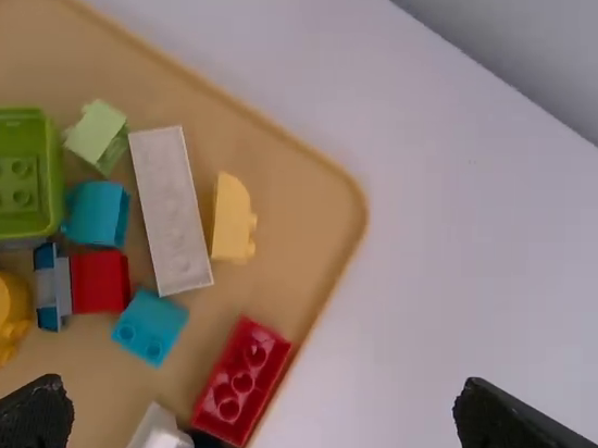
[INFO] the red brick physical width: 0.036 meters
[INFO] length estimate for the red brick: 0.066 meters
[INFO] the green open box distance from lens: 0.226 meters
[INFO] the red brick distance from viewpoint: 0.237 meters
